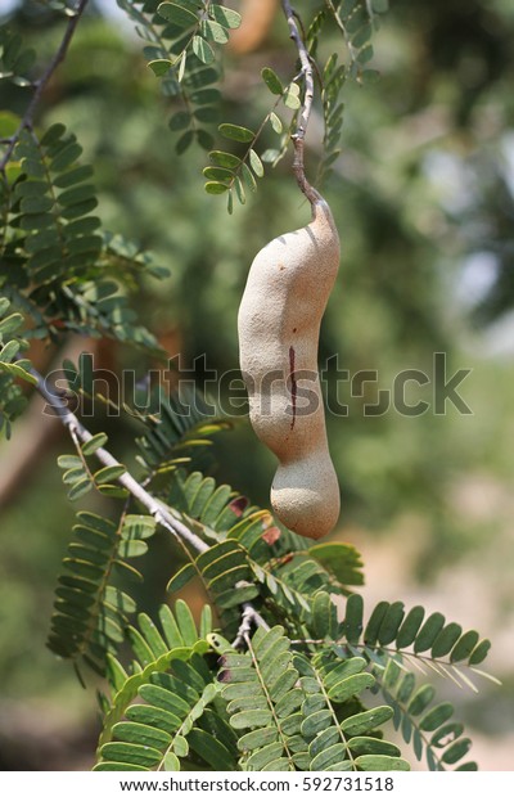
Prompt: What's the overall length of the tamarind pod located at 292,367? No need to be exact.
Response: approximately 10 centimetres

Prompt: Width across the tamarind pod located at 292,367, please. No need to be exact.
Response: approximately 2 centimetres

